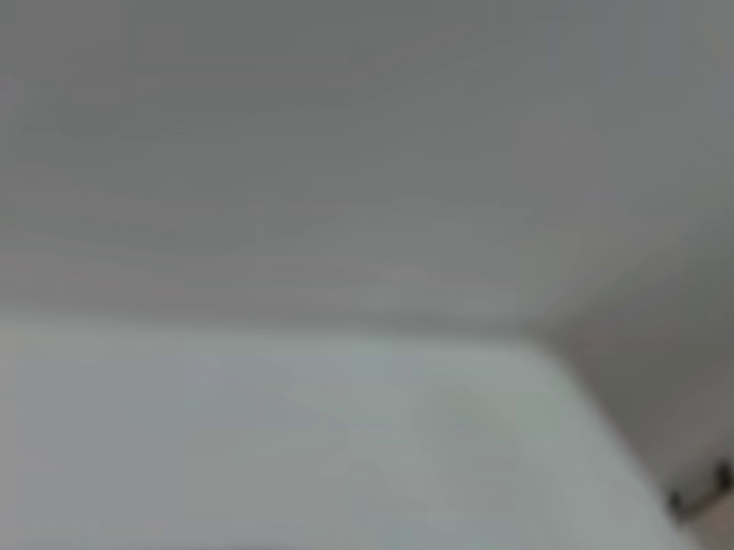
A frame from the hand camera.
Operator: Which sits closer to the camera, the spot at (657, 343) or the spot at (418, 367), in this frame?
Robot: the spot at (418, 367)
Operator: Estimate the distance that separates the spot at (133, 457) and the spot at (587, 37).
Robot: about 8.6 inches
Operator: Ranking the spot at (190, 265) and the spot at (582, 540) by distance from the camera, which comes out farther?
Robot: the spot at (582, 540)
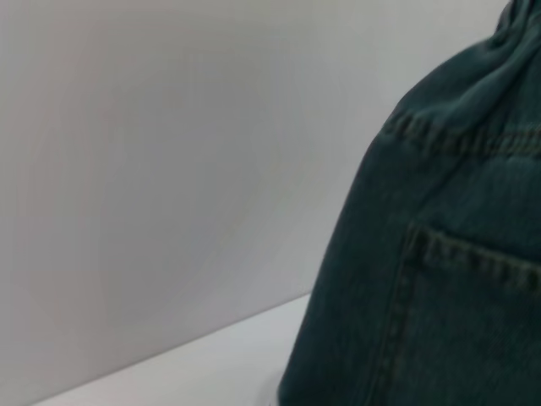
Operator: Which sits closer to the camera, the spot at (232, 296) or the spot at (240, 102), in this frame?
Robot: the spot at (240, 102)
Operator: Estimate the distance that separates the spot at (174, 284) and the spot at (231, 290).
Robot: about 2.1 inches
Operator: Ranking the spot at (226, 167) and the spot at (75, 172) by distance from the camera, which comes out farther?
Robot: the spot at (226, 167)
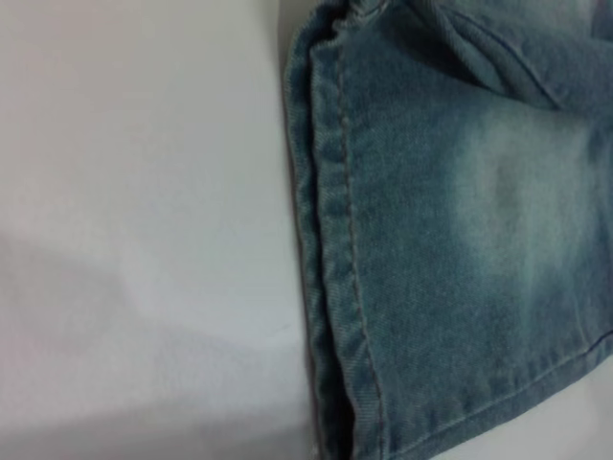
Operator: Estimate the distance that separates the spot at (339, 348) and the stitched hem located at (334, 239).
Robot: about 1.4 inches
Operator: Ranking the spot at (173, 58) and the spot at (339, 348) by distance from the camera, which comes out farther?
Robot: the spot at (339, 348)
